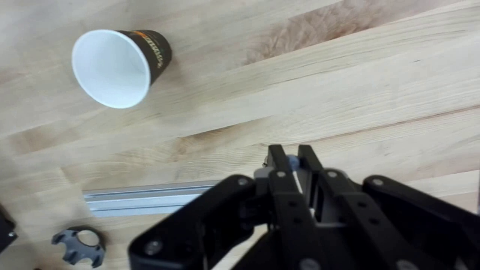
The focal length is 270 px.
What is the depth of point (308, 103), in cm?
40.6
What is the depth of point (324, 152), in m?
0.440
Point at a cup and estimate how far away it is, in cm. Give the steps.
Position in the image: (120, 58)
Endpoints: (121, 30), (121, 108)
Apparent span = 108 - 30 = 78 px
True span ≈ 8.3 cm
Distance from the camera = focal length × true span / apparent span = 270 × 8.3 / 78 = 28.7 cm
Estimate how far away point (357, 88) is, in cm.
38.7
